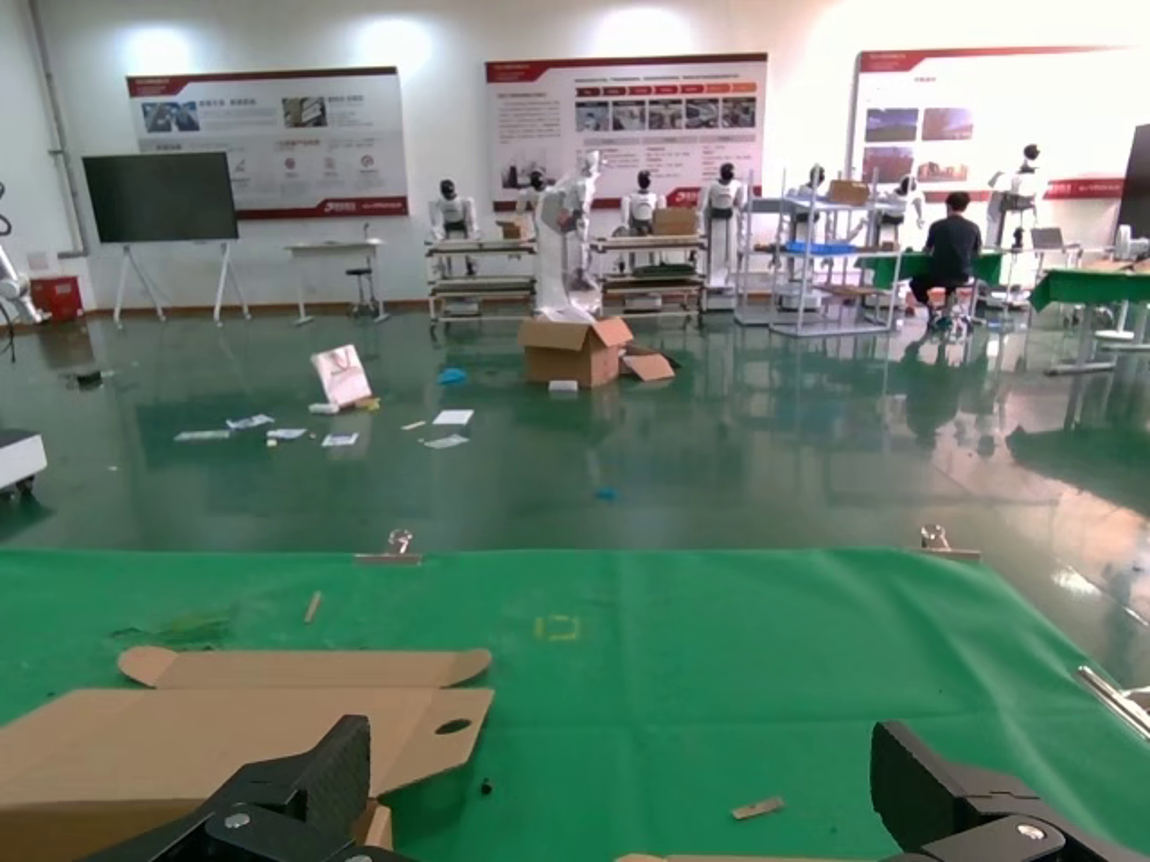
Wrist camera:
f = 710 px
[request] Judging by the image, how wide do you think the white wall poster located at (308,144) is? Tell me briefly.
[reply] 126.7 centimeters wide.
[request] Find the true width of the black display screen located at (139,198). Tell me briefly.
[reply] Around 71.4 centimeters, I'd say.
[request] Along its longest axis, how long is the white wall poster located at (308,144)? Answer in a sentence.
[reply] It's about 239.4 centimeters long.
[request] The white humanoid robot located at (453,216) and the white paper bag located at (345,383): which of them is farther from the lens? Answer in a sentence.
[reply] That's the white humanoid robot.
